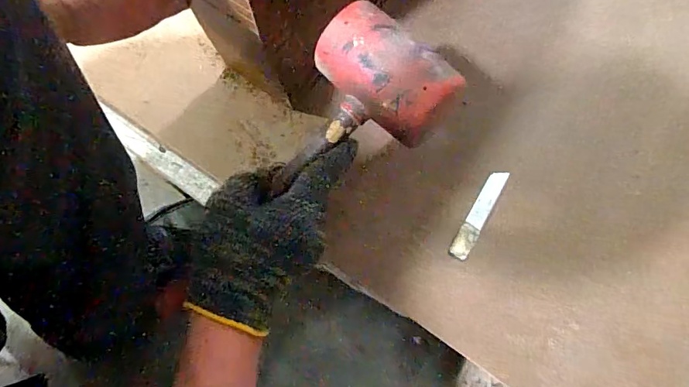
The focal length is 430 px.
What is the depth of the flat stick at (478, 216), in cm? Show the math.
Endpoints: (503, 172), (455, 258)
Actual size ~ 9.9 cm
Apparent size = sqrt((503 - 455)**2 + (258 - 172)**2) = 98 px
Distance from the camera = focal length * actual size / apparent size = 430 * 9.9 / 98 = 43.4 cm
